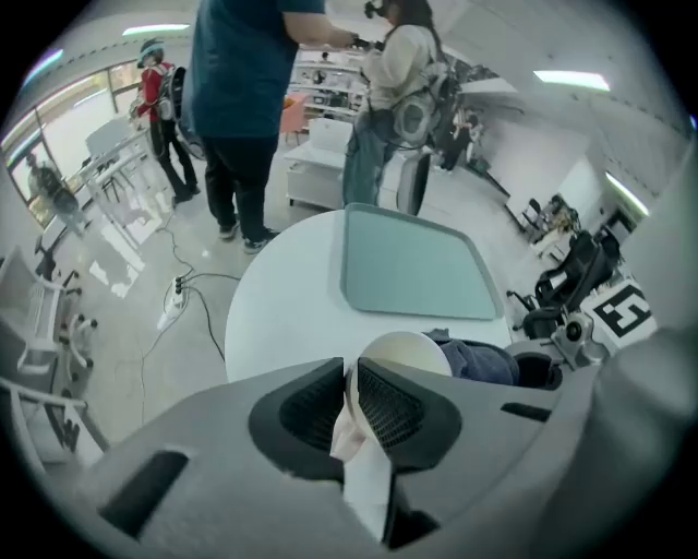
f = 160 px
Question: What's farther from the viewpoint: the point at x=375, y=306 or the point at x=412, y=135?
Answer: The point at x=412, y=135.

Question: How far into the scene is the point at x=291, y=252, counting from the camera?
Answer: 25.0 centimeters.

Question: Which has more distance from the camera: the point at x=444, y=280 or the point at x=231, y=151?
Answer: The point at x=231, y=151.

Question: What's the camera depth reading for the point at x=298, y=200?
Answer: 125.3 centimeters.

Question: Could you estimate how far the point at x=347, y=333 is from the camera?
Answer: 20.0 centimeters.

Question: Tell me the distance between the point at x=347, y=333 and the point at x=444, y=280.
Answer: 21.3 centimeters.

